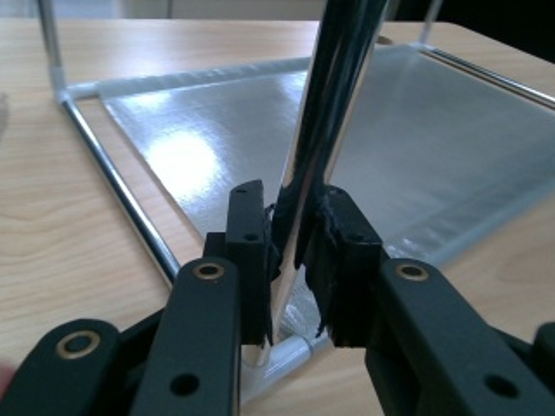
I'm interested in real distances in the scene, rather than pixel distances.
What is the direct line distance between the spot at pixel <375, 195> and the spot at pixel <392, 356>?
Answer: 19.6 centimeters
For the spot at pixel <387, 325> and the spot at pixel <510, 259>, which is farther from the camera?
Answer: The spot at pixel <510, 259>
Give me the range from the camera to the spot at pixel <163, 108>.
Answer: 30.2 centimeters
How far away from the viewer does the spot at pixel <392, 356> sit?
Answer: 7.3 centimeters
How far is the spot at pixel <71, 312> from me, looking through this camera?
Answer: 15.4 centimeters
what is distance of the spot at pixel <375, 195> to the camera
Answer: 26.1 centimeters
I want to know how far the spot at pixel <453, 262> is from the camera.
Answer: 22.3 centimeters
